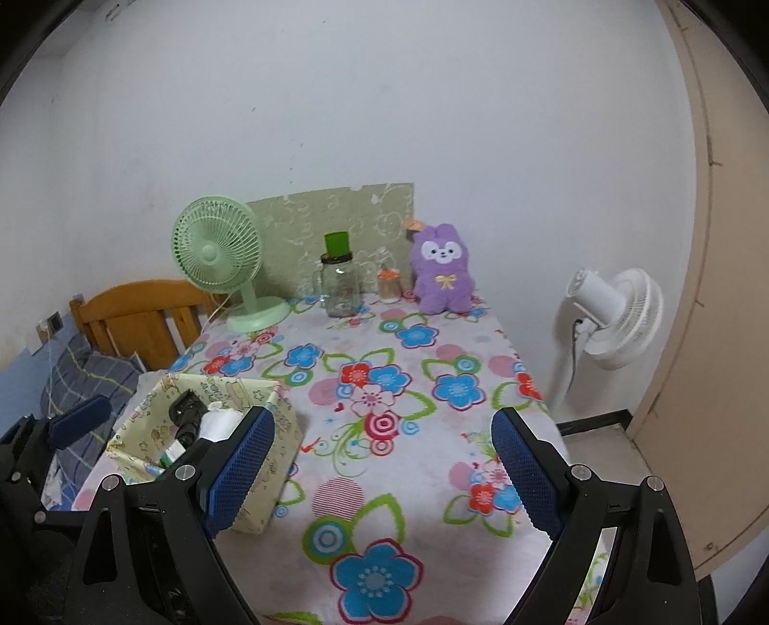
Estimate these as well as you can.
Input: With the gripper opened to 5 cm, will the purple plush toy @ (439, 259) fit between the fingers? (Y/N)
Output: N
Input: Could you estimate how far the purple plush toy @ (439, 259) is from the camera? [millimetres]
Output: ~642 mm
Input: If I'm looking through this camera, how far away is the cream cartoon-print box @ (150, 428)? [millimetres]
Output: ~288 mm
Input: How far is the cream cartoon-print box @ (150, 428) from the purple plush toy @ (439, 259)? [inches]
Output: ~24.8 in
